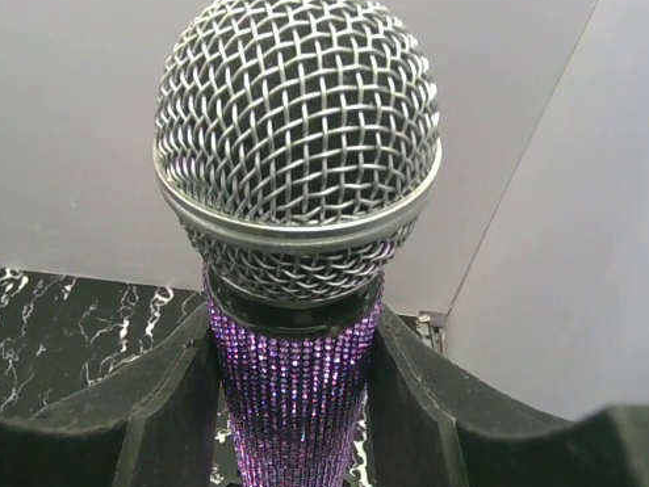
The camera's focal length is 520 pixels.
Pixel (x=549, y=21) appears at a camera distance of 51 centimetres.
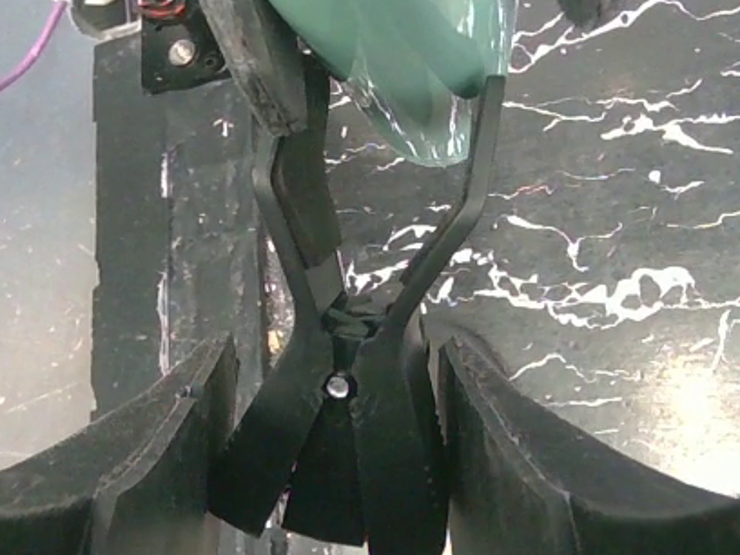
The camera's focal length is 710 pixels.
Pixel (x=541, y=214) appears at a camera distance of 39 centimetres.
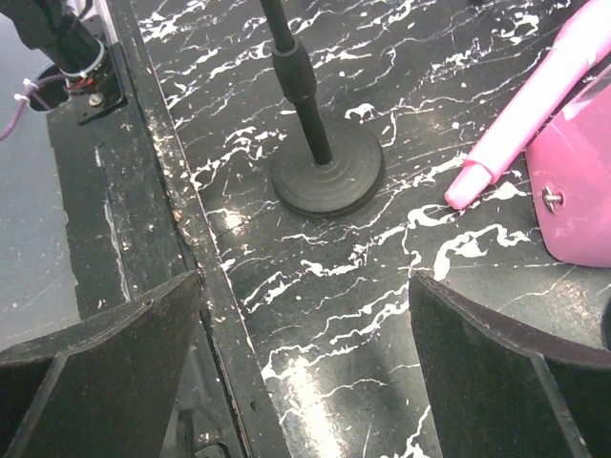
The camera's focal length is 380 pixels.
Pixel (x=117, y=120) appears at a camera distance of 47 centimetres.
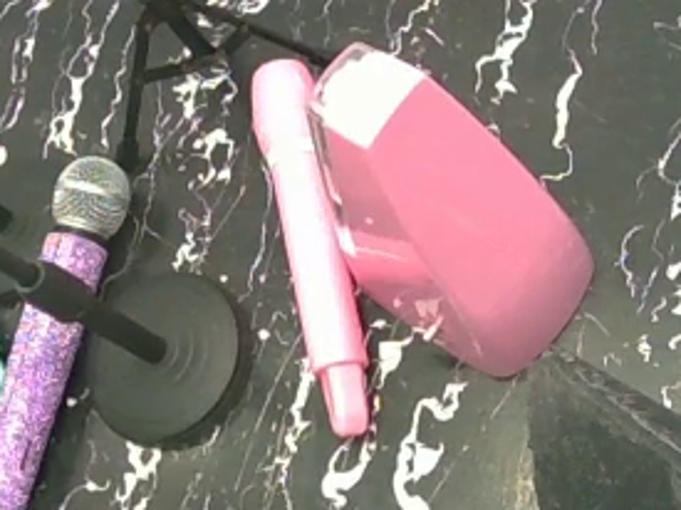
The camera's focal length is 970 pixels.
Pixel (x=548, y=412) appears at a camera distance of 14 centimetres.
